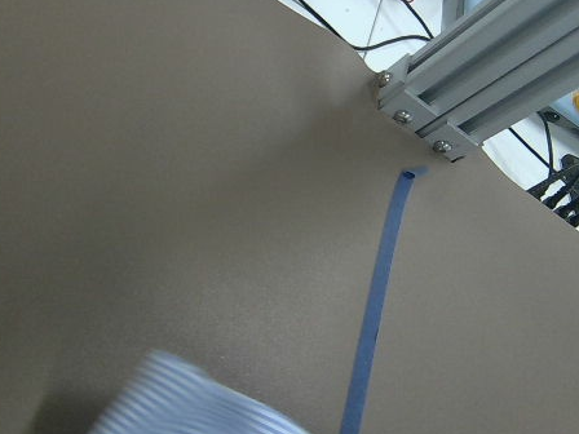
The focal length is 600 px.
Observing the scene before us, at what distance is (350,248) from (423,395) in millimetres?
78

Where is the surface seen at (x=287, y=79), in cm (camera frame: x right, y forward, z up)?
(-0.1, 32.8, 7.6)

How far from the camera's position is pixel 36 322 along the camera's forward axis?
8.21 inches

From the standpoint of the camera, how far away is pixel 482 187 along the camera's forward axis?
0.391m

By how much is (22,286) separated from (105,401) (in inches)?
1.98

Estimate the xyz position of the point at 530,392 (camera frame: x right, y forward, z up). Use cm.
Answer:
(13.1, 34.4, -9.5)

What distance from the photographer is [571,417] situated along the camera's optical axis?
355mm

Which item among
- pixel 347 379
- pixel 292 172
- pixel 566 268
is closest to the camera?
pixel 347 379

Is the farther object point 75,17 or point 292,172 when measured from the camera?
point 292,172

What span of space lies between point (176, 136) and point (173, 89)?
2.5 cm

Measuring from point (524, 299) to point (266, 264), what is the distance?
181 mm

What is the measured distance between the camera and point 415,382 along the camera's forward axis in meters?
0.298

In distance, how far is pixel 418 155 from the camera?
1.203 feet

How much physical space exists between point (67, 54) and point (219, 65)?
78mm

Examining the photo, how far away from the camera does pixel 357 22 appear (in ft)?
1.887

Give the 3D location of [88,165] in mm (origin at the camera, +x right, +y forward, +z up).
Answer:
(-83, 242, 21)

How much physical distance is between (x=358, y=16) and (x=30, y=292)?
46.0 centimetres

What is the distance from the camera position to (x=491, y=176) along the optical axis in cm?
40.2

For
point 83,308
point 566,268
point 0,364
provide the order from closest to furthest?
point 0,364 < point 83,308 < point 566,268

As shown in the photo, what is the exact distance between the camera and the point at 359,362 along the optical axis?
28.4cm

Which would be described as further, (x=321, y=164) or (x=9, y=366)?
(x=321, y=164)

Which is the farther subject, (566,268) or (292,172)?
(566,268)

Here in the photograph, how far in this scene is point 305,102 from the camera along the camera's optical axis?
1.081 feet
